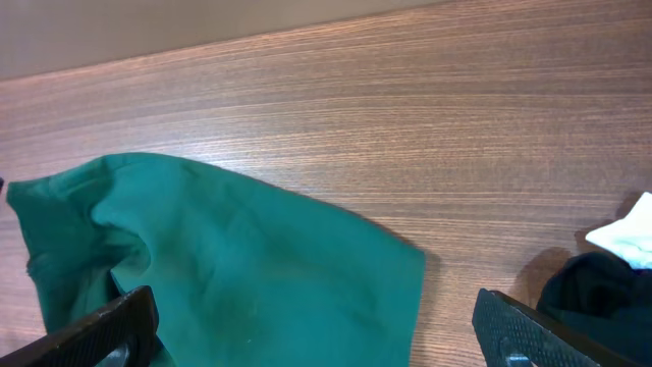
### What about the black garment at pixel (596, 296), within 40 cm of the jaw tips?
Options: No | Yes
Yes

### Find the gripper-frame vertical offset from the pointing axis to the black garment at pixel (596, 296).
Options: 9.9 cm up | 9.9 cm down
9.9 cm down

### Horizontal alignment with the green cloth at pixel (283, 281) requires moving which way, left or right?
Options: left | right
left

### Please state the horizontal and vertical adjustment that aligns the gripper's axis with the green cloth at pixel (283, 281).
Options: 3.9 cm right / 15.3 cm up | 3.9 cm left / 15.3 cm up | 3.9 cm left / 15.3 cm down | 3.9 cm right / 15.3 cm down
3.9 cm left / 15.3 cm down

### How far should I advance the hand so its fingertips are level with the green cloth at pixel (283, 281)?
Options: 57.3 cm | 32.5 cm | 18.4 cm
18.4 cm

